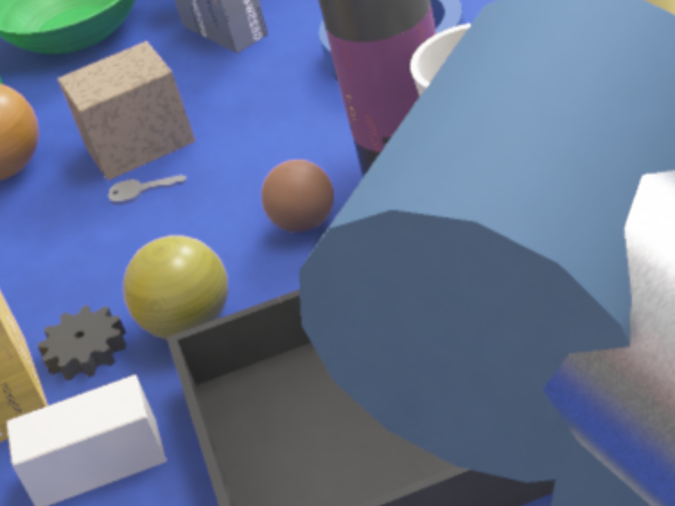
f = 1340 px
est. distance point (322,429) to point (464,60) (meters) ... 0.314
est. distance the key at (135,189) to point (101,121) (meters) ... 0.048
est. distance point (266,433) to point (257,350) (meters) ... 0.053
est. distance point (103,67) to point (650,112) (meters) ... 0.569
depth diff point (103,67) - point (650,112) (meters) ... 0.510
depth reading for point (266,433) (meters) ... 0.677
